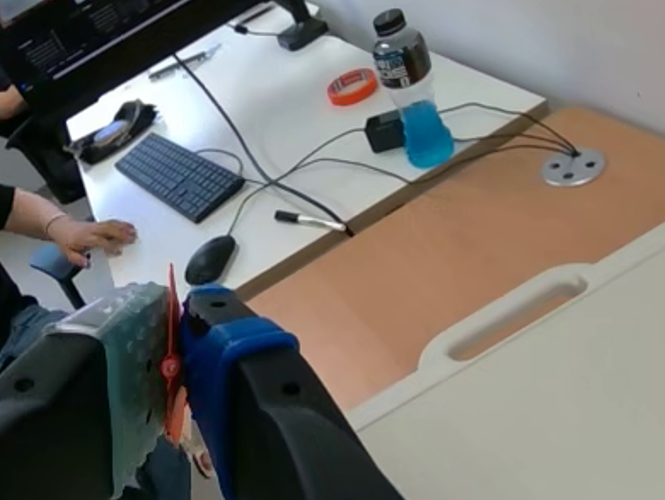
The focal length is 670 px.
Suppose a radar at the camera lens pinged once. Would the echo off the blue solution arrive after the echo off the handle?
yes
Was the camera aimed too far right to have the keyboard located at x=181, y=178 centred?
yes
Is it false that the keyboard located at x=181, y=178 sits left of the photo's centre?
no
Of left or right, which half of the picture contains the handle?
right
